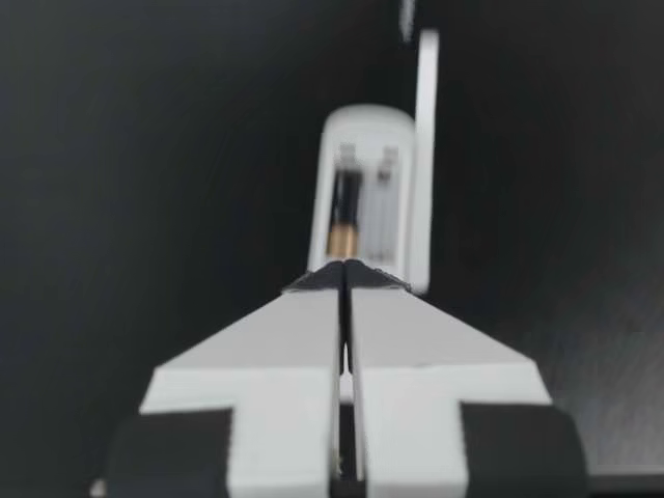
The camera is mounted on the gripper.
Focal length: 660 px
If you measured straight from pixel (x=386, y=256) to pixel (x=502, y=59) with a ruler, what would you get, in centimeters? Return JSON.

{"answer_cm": 13.1}

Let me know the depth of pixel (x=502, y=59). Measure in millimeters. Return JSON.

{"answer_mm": 343}

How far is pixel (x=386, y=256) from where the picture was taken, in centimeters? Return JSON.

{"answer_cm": 28.8}

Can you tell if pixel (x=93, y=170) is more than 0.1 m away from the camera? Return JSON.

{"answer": true}

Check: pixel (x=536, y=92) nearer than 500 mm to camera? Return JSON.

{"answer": true}

